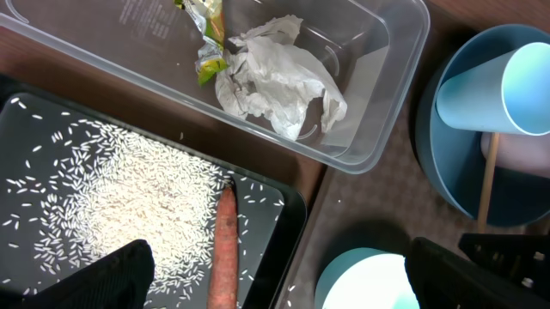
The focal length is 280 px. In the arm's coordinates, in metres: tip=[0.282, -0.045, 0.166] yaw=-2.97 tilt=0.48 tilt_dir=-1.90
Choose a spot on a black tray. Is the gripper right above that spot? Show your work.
Black tray: pixel (270, 252)
Going straight down, the gripper lands at: (231, 183)
Offset right in the picture ≈ 0.038 m
Offset up in the picture ≈ -0.069 m
Picture right, in the arm's axes = (cos(yaw), sin(yaw)) = (cos(-2.97), sin(-2.97)) = (-0.985, -0.171)
Picture up, in the arm's axes = (-sin(yaw), cos(yaw)) = (0.171, -0.985)
Move = offset right × picture right + offset up × picture up = 0.038 × (-0.985, -0.171) + (-0.069) × (0.171, -0.985) = (-0.049, 0.061) m
New position = tip + move = (0.282, -0.045) + (-0.049, 0.061) = (0.233, 0.016) m
Distance to move = √((-0.049)² + 0.061²) = 0.078 m
Lined up (within 0.02 m)? 0.078 ≥ 0.02, so no
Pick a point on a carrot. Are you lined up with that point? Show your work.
Carrot: pixel (222, 293)
Going straight down, the gripper lands at: (231, 183)
Offset right in the picture ≈ -0.010 m
Offset up in the picture ≈ -0.094 m
Picture right, in the arm's axes = (cos(yaw), sin(yaw)) = (cos(-2.97), sin(-2.97)) = (-0.985, -0.171)
Picture up, in the arm's axes = (-sin(yaw), cos(yaw)) = (0.171, -0.985)
Move = offset right × picture right + offset up × picture up = -0.010 × (-0.985, -0.171) + (-0.094) × (0.171, -0.985) = (-0.006, 0.094) m
New position = tip + move = (0.282, -0.045) + (-0.006, 0.094) = (0.276, 0.049) m
Distance to move = √((-0.006)² + 0.094²) = 0.094 m
Lined up (within 0.02 m)? 0.094 ≥ 0.02, so no
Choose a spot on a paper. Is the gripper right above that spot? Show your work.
Paper: pixel (276, 77)
Going straight down, the gripper lands at: (231, 183)
Offset right in the picture ≈ 0.030 m
Offset up in the picture ≈ 0.088 m
Picture right, in the arm's axes = (cos(yaw), sin(yaw)) = (cos(-2.97), sin(-2.97)) = (-0.985, -0.171)
Picture up, in the arm's axes = (-sin(yaw), cos(yaw)) = (0.171, -0.985)
Move = offset right × picture right + offset up × picture up = 0.030 × (-0.985, -0.171) + 0.088 × (0.171, -0.985) = (-0.015, -0.092) m
New position = tip + move = (0.282, -0.045) + (-0.015, -0.092) = (0.267, -0.137) m
Distance to move = √((-0.015)² + (-0.092)²) = 0.093 m
Lined up (within 0.02 m)? 0.093 ≥ 0.02, so no
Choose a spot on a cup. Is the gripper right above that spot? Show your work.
Cup: pixel (493, 99)
Going straight down, the gripper lands at: (231, 183)
Offset right in the picture ≈ 0.207 m
Offset up in the picture ≈ 0.077 m
Picture right, in the arm's axes = (cos(yaw), sin(yaw)) = (cos(-2.97), sin(-2.97)) = (-0.985, -0.171)
Picture up, in the arm's axes = (-sin(yaw), cos(yaw)) = (0.171, -0.985)
Move = offset right × picture right + offset up × picture up = 0.207 × (-0.985, -0.171) + 0.077 × (0.171, -0.985) = (-0.191, -0.111) m
New position = tip + move = (0.282, -0.045) + (-0.191, -0.111) = (0.091, -0.156) m
Distance to move = √((-0.191)² + (-0.111)²) = 0.221 m
Lined up (within 0.02 m)? 0.221 ≥ 0.02, so no
